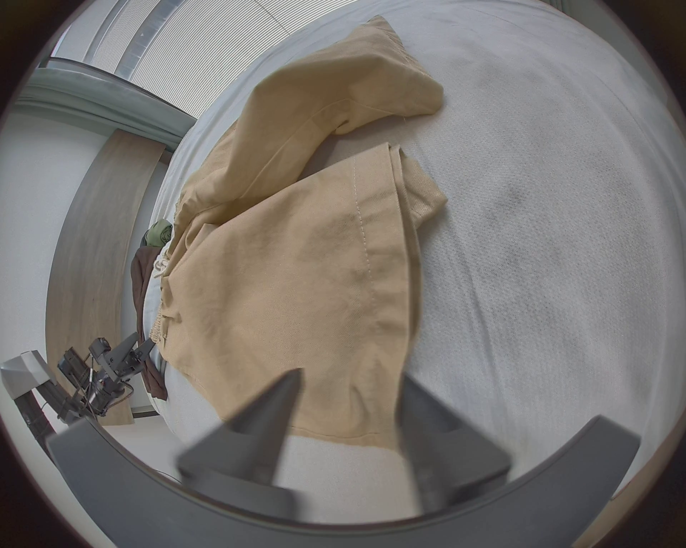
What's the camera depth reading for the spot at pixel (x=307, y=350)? Around 98 millimeters
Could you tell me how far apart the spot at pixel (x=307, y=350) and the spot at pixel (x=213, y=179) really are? Around 135 millimeters
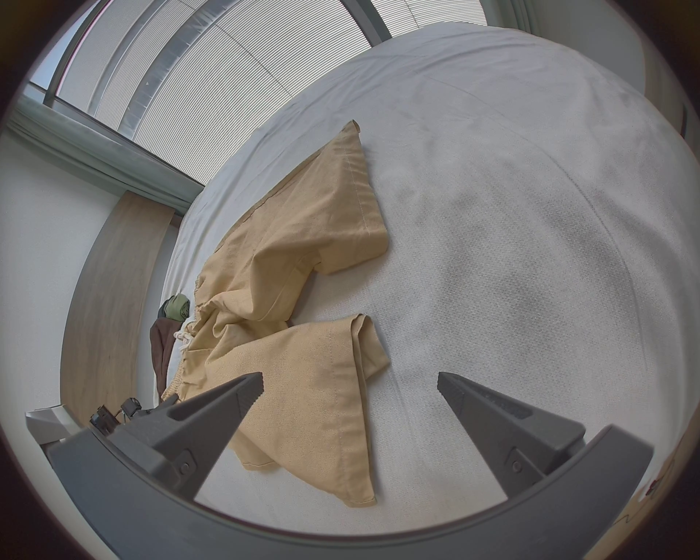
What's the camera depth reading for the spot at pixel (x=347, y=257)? Around 168 millimeters
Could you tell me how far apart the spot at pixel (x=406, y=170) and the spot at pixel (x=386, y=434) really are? Around 250 millimeters
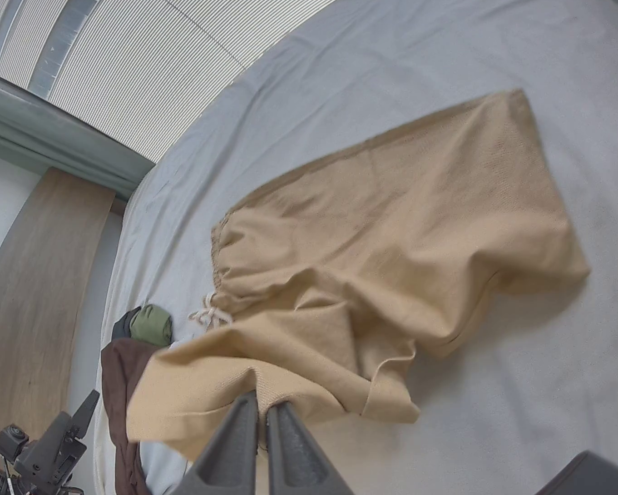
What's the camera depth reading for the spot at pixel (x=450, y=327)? Around 140 millimeters
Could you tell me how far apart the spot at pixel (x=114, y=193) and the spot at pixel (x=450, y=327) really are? Around 1393 millimeters
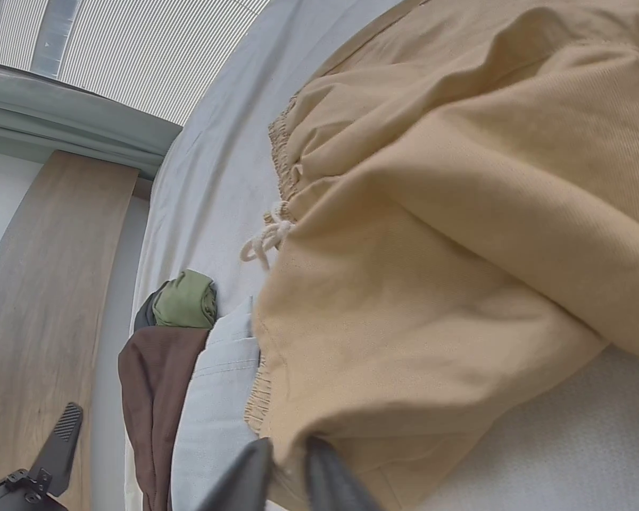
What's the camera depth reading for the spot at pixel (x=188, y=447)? Around 197 millimeters
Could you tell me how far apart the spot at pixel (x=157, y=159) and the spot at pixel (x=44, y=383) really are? Around 917 millimeters
